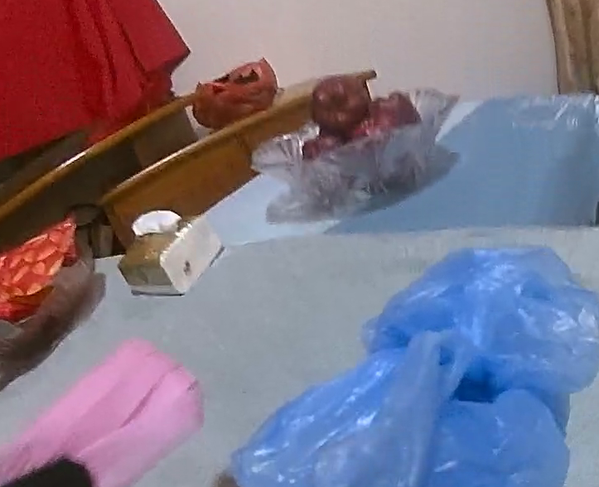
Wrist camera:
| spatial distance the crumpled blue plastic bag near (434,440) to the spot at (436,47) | 210.7 centimetres |
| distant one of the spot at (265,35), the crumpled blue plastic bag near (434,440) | the spot at (265,35) |
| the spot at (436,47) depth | 193.7 centimetres |
